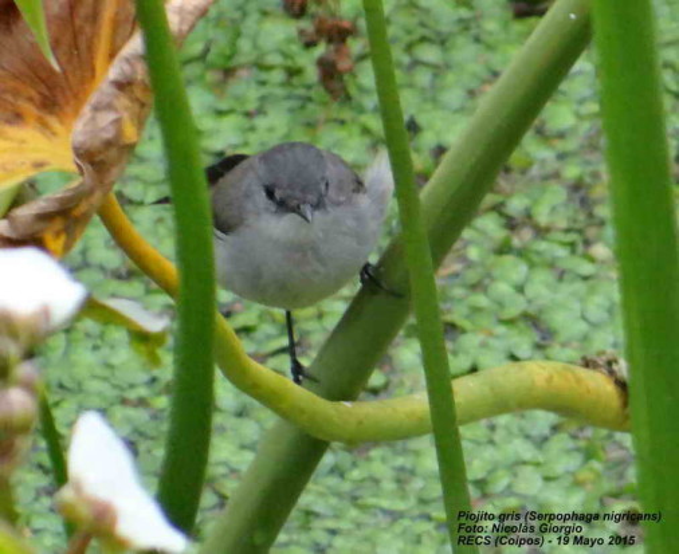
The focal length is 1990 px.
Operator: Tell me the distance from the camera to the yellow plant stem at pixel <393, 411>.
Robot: 0.578 m
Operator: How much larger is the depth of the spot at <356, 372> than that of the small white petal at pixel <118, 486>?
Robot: 0.236 m
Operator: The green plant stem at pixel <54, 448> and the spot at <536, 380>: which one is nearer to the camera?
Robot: the green plant stem at pixel <54, 448>
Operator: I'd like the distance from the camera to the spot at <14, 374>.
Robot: 0.352 m
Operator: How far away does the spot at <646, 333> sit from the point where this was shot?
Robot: 0.406 m
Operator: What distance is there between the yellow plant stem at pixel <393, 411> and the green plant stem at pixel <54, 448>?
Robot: 0.136 m
